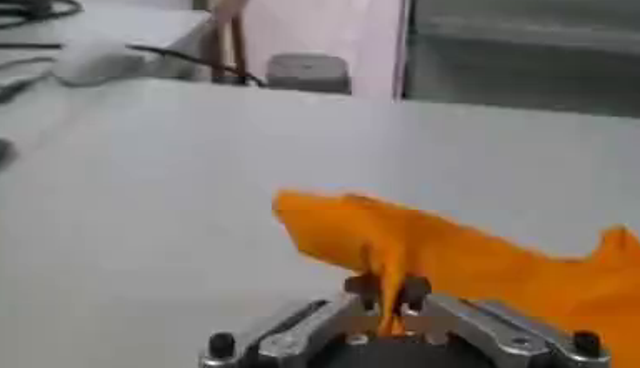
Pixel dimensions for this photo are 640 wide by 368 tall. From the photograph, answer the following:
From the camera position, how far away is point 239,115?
0.561 metres

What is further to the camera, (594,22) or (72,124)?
(594,22)

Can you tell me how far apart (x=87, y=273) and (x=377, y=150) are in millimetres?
263

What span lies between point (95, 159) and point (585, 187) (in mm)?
415

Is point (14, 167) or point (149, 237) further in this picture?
point (14, 167)

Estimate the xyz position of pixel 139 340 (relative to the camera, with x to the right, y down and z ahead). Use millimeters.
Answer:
(-95, 82, 300)

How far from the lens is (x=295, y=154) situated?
19.31 inches

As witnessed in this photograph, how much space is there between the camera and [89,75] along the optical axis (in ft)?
2.035

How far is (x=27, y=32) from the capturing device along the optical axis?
0.808 meters

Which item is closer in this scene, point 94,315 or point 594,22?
point 94,315

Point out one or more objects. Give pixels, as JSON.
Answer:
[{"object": "orange fabric", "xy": [552, 303]}]

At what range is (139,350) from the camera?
293 mm

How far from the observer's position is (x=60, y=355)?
290 millimetres

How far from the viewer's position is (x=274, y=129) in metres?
0.535

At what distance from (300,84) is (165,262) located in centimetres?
128.4

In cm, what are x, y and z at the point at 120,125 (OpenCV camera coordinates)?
(-18.9, -5.6, 53.3)

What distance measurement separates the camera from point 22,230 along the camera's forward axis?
0.382 meters

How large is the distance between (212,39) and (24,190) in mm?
972
